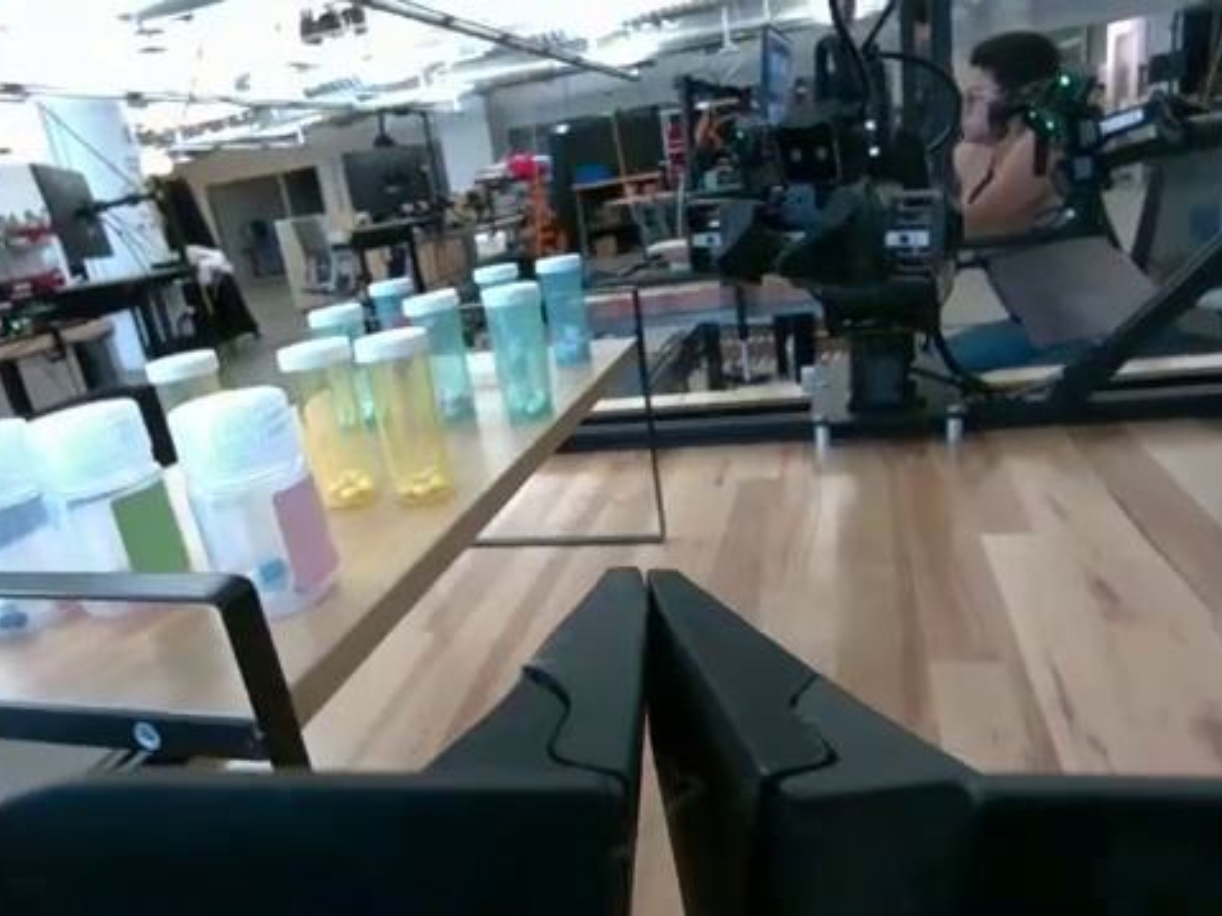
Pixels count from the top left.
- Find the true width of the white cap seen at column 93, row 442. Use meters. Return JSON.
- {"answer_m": 0.035}
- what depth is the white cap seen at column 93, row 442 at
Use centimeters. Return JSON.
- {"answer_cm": 24.4}
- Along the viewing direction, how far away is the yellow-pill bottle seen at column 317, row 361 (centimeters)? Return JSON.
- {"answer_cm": 31.3}
